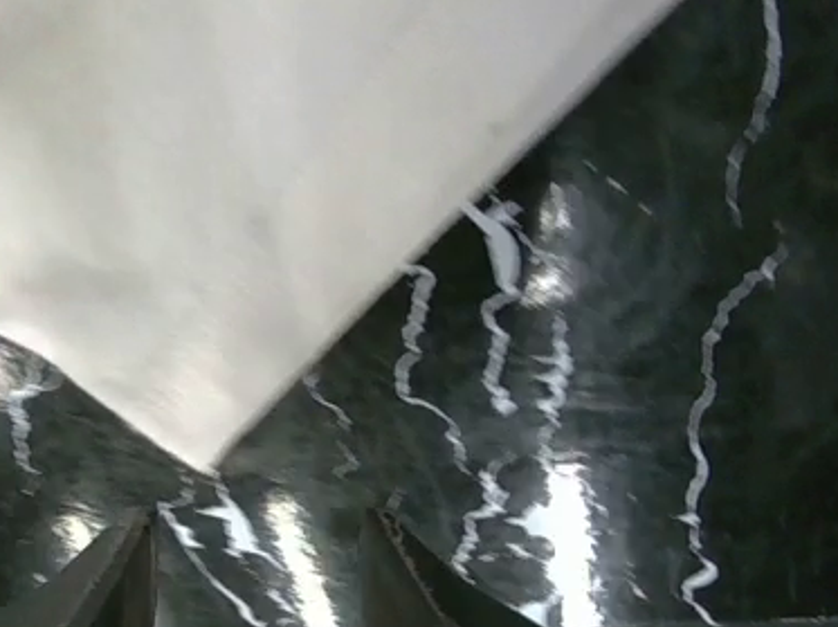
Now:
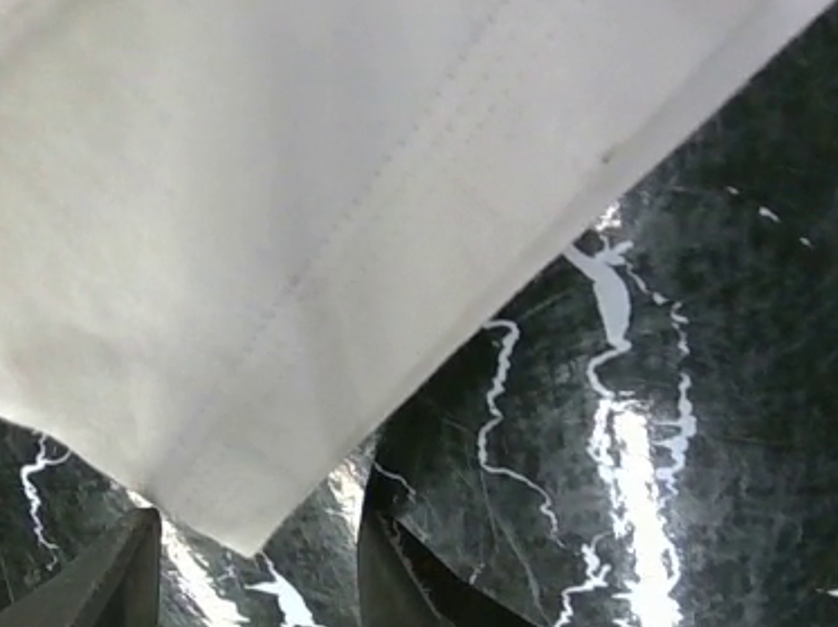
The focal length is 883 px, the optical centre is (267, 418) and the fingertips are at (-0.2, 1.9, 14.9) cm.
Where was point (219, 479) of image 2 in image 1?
[184, 401]
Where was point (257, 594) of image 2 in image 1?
[207, 518]
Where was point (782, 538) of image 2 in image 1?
[641, 467]
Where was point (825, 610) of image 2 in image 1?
[677, 535]
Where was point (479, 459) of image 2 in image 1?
[397, 390]
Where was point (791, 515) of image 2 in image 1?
[647, 446]
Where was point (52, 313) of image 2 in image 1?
[55, 245]
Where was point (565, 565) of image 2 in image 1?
[468, 491]
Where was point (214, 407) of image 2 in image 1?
[183, 333]
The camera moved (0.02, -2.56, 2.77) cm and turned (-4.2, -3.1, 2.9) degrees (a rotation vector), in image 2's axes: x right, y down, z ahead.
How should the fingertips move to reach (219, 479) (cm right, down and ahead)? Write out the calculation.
Same point in image 1: (184, 401)
Lens distortion: small
With the camera's turn undone = (184, 401) rotated by (4.2, 3.1, -2.9) degrees = (229, 339)
Parallax in y = 339 - 479 = -140 px
Pixels from centre = 339 - 418 = -79 px
Depth = (focal length · move down - pixels from centre · move ahead) / parallax = (883 · (-2.56) - (-79) · 2.77) / (-140) = (-2260.48 - (-218.83)) / (-140) = -2041.65 / (-140) = 14.6 cm
Right of the camera = (x - centre x) · depth / focal length = (219 - 267) · 14.6 / 883 = -0.8 cm
Down from the camera = (y - centre y) · depth / focal length = (479 - 418) · 14.6 / 883 = 1.0 cm
From the fingertips = (right, down, depth) - fingertips = (-0.8, 1.0, 14.6) - (-0.2, 1.9, 14.9) = (-0.6, -0.9, -0.3) cm
Between the fingers? maybe
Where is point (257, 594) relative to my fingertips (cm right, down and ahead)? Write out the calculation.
Same point in image 1: (207, 518)
Lens distortion: small
With the camera's turn undone = (207, 518) rotated by (4.2, 3.1, -2.9) degrees = (259, 454)
Parallax in y = 454 - 594 = -140 px
Pixels from centre = 454 - 418 = 36 px
Depth = (focal length · move down - pixels from centre · move ahead) / parallax = (883 · (-2.56) - 36 · 2.77) / (-140) = (-2260.48 - 99.72) / (-140) = -2360.2 / (-140) = 16.9 cm
Right of the camera = (x - centre x) · depth / focal length = (257 - 267) · 16.9 / 883 = -0.2 cm
Down from the camera = (y - centre y) · depth / focal length = (594 - 418) · 16.9 / 883 = 3.4 cm
From the fingertips = (right, down, depth) - fingertips = (-0.2, 3.4, 16.9) - (-0.2, 1.9, 14.9) = (0.0, 1.5, 2.0) cm
Between the fingers? no
